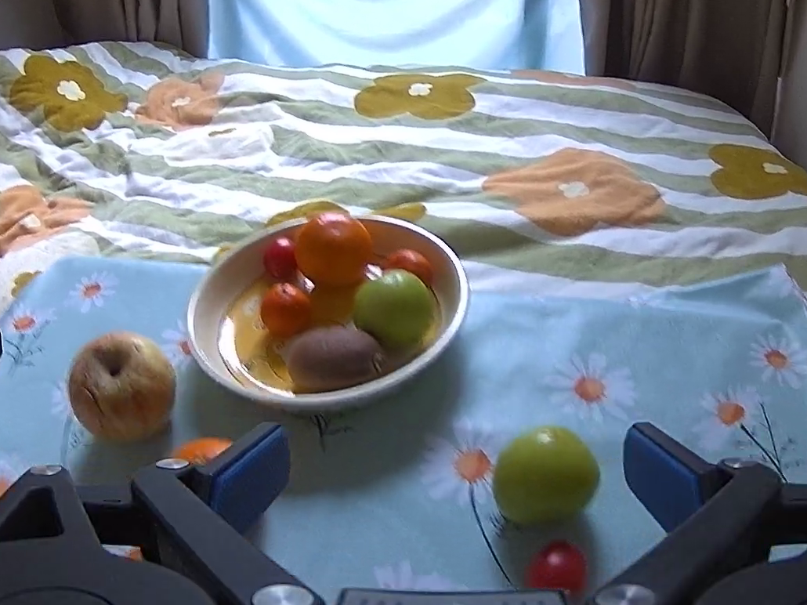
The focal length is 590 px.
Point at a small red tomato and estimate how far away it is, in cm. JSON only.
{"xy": [556, 563], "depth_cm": 25.9}
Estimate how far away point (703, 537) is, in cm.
6.9
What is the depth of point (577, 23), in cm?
148.3
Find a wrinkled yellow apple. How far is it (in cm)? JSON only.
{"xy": [121, 387], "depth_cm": 30.4}
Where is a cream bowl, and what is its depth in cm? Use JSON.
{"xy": [445, 313], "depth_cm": 40.1}
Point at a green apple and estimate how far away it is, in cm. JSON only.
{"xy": [547, 475], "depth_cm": 27.7}
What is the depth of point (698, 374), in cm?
38.1
